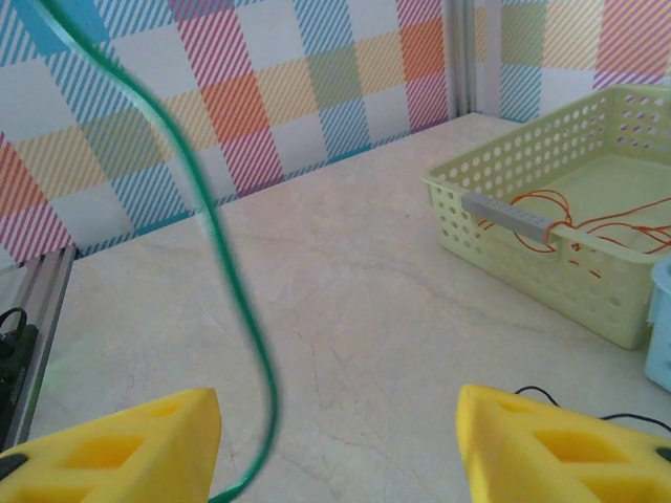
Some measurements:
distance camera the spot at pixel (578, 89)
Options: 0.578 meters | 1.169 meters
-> 0.578 meters
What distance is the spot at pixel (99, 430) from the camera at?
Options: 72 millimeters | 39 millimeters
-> 72 millimeters
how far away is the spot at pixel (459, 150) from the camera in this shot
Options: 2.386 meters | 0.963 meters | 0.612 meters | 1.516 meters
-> 0.612 meters
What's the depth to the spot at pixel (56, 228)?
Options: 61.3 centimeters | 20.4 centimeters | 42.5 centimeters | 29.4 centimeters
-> 61.3 centimeters
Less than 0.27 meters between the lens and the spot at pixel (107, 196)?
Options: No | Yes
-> No
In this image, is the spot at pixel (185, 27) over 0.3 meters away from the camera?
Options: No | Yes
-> Yes
